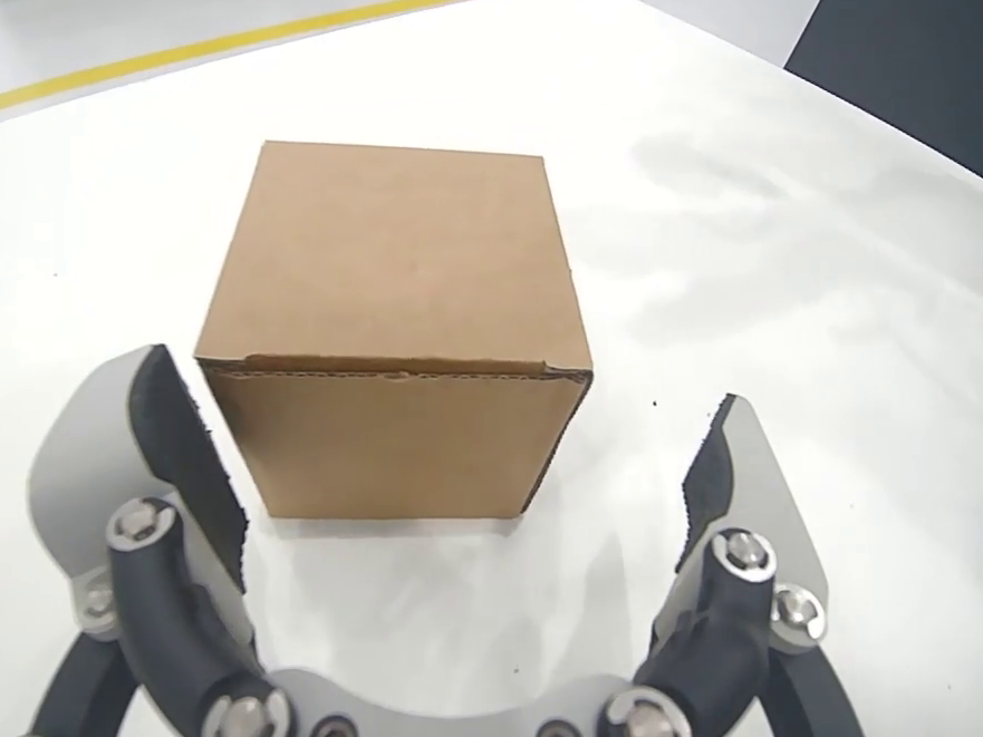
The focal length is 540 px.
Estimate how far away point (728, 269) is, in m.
0.26
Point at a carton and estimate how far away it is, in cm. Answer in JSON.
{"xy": [389, 345], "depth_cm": 11.3}
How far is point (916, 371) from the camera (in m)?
0.23
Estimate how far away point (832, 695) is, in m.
0.07
